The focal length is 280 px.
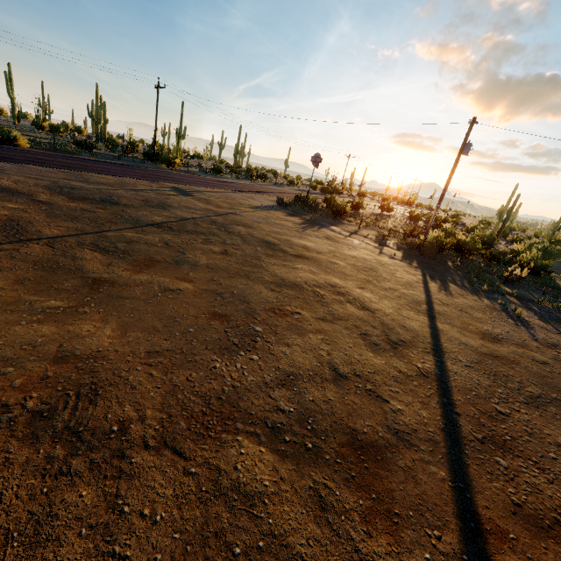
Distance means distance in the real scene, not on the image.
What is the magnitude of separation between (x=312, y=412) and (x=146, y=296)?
4.38m

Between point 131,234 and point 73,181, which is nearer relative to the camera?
point 131,234

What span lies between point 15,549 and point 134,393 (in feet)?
5.68

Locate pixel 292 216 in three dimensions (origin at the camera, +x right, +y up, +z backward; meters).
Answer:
(0.86, 4.69, -20.44)

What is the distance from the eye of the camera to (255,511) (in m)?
2.89

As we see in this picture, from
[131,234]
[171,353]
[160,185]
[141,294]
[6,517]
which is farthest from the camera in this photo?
[160,185]

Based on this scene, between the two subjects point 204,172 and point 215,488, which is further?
point 204,172

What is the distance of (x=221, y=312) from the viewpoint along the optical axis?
6.39 metres

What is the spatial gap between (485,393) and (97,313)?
25.9 feet

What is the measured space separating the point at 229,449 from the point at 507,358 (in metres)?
7.70

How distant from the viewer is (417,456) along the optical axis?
3982mm

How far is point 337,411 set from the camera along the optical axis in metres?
4.42

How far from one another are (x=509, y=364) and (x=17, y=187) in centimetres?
1801

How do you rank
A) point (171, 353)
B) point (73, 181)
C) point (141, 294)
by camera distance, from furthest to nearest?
1. point (73, 181)
2. point (141, 294)
3. point (171, 353)

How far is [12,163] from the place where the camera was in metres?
15.0

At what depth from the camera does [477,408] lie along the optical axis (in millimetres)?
5242

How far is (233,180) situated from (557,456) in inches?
1476

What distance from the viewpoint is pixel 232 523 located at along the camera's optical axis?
2754mm

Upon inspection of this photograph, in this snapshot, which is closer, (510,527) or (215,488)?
(215,488)

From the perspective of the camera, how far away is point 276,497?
121 inches

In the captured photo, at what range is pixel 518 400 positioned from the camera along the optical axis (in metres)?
5.80

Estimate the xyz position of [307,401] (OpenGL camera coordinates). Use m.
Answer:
(0.42, -1.92, -4.46)

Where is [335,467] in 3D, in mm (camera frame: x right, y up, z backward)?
(695, -2376, -3561)
